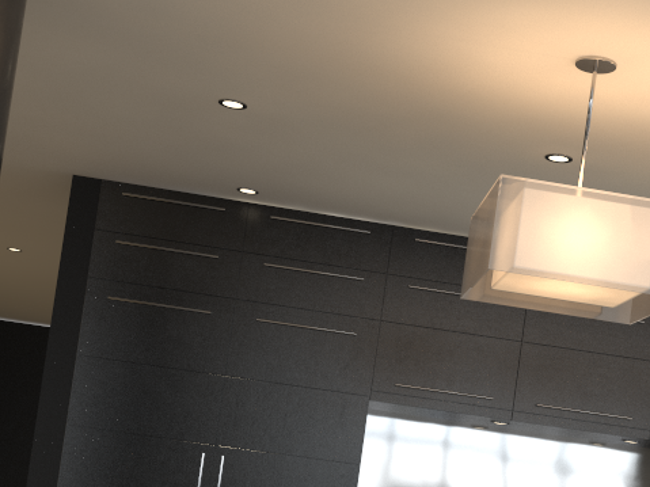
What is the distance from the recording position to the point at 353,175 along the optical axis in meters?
5.24

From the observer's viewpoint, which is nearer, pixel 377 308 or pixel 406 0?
pixel 406 0

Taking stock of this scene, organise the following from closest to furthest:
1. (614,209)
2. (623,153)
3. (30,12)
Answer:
(614,209) → (30,12) → (623,153)

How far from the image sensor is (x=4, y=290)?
445 inches

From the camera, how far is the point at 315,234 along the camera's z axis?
6020 mm

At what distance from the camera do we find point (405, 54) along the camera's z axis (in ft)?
12.3

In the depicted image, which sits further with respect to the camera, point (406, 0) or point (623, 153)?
point (623, 153)

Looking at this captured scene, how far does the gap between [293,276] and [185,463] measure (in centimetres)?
106

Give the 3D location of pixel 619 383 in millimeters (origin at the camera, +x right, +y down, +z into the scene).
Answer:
(1480, 690, 5916)

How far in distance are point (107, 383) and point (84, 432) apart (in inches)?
10.2

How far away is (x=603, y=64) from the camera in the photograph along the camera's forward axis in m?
3.53

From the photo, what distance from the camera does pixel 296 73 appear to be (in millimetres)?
4080

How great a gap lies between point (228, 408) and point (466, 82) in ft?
8.30

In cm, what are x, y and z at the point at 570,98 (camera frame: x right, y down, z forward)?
(78, -46, 387)

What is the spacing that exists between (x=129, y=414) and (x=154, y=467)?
281 mm

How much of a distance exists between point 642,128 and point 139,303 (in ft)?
9.17

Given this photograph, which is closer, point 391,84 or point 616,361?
point 391,84

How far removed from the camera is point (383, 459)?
6.50m

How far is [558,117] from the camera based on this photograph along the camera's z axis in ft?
13.3

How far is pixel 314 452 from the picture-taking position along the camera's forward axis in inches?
229

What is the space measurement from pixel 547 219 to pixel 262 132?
1868 millimetres

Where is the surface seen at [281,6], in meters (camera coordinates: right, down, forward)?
(-0.12, -0.65, 3.54)

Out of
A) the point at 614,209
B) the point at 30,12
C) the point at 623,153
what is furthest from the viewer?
the point at 623,153
